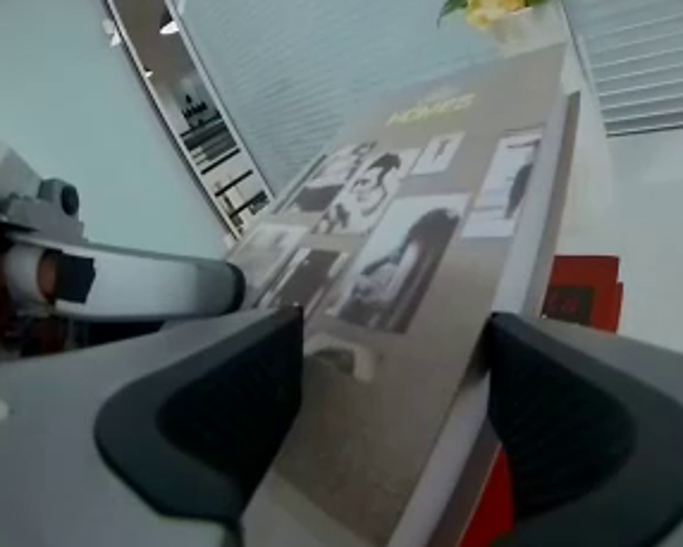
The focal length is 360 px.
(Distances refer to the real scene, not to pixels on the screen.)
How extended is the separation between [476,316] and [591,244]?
0.985 ft

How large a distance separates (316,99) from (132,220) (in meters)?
1.571

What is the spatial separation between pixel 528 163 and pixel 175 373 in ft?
0.356

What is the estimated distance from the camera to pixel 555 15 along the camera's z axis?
21.2 centimetres

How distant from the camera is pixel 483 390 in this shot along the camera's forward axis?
96 mm

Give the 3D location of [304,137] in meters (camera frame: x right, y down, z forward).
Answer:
(-0.107, -0.358, 0.928)

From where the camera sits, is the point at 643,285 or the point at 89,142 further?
the point at 89,142

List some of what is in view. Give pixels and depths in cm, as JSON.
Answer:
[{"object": "red book", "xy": [574, 297], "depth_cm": 24.6}, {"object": "grey book", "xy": [411, 252], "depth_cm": 11.3}]

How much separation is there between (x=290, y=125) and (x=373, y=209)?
35.54 inches

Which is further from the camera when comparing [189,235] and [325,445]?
[189,235]

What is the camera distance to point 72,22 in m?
1.442

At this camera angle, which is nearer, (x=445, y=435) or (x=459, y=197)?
(x=445, y=435)

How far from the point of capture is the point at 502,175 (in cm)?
10.5

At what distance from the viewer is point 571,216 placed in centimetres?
33.2

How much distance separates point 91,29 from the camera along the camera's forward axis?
1510 millimetres

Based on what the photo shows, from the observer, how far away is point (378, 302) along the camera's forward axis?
0.371ft

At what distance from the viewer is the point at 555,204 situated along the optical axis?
105mm

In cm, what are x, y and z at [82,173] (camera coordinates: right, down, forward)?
(-138.0, -41.9, 169.9)
